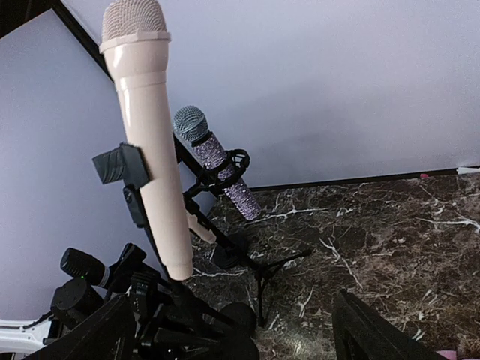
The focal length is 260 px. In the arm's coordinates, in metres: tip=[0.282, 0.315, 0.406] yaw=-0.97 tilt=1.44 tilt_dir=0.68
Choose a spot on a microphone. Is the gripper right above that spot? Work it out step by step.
Microphone: at (151, 143)
Spot straight below the gripper: below the image
Gap right in the image ≈ -0.037 m
Gap up in the image ≈ 0.108 m
Image right, in the arm's axes = (cos(yaw), sin(yaw)) = (cos(-0.97), sin(-0.97)) = (0.565, -0.825)
Image up, in the arm's axes = (-sin(yaw), cos(yaw)) = (0.825, 0.565)
Move = gap right × image right + gap up × image up = -0.037 × (0.565, -0.825) + 0.108 × (0.825, 0.565) = (0.068, 0.092) m
New position = tip + move = (0.282, 0.315) + (0.068, 0.092) = (0.350, 0.407) m
Length of the move = √(0.068² + 0.092²) = 0.114 m
Lined up (within 0.02 m)? 0.114 ≥ 0.02, so no
